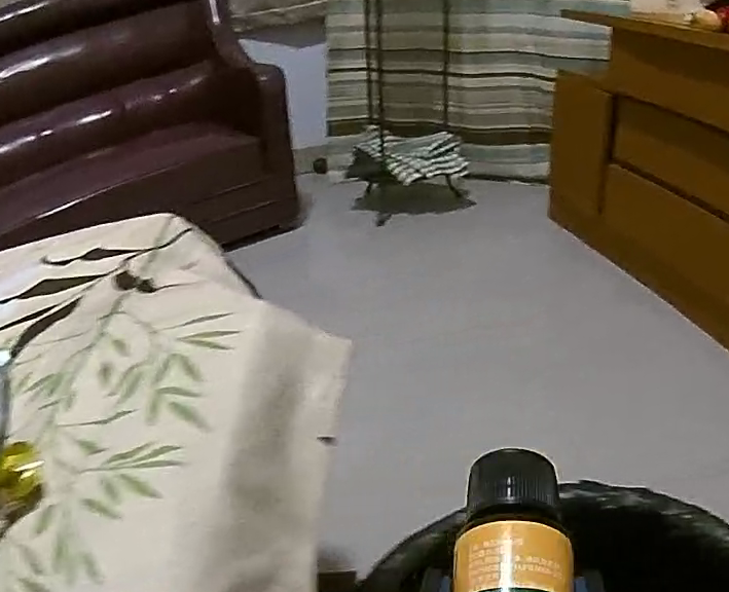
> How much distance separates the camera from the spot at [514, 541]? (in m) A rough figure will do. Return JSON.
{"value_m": 0.1}
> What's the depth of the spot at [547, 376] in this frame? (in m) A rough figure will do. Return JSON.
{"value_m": 1.2}
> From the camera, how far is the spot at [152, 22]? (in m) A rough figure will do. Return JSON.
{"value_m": 2.1}
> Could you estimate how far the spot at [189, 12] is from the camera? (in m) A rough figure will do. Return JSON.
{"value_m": 2.2}
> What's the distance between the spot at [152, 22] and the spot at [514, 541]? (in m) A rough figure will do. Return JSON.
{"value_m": 2.4}
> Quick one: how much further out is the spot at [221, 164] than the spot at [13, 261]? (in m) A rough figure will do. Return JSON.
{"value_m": 1.3}
